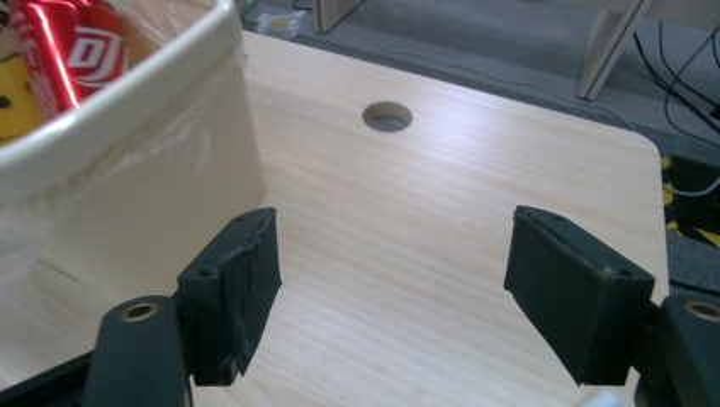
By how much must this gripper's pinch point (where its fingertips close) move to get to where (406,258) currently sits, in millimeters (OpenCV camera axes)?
(26, 34, 159)

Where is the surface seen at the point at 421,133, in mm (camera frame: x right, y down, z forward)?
(61, -68, 359)

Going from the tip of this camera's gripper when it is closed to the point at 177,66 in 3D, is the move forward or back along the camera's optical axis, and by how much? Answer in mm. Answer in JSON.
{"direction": "forward", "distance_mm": 58}

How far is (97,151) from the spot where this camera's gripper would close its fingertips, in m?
0.122

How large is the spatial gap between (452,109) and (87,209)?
1.070 feet

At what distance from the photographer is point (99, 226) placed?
16.7 centimetres

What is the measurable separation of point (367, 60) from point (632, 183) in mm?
1472

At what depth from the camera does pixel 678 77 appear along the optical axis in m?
1.591

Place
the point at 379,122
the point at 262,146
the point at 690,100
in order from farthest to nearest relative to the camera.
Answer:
the point at 690,100 > the point at 379,122 > the point at 262,146

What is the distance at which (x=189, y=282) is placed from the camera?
65 millimetres

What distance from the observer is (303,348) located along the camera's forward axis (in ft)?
0.756

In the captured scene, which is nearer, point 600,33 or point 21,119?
point 21,119

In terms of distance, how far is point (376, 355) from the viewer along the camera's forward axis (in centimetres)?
22.8

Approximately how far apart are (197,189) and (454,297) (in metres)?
0.179

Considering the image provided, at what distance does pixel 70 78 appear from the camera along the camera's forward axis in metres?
0.214

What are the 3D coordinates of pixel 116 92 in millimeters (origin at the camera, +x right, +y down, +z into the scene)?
(-98, -45, 148)

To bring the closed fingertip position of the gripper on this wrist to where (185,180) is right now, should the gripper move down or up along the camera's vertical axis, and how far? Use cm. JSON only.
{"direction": "up", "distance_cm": 1.9}

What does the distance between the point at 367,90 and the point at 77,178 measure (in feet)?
1.001

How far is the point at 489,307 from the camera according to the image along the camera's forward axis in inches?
9.76

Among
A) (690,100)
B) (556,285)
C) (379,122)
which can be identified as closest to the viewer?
(556,285)

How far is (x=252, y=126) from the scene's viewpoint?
249 millimetres

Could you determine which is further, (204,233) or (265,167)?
(265,167)

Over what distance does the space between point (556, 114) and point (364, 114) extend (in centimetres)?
19.9

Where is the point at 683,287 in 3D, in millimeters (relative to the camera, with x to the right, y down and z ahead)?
(889, 231, 1005)

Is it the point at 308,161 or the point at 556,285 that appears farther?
the point at 308,161

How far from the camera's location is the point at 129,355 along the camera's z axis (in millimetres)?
52

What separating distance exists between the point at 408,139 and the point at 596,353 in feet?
0.976
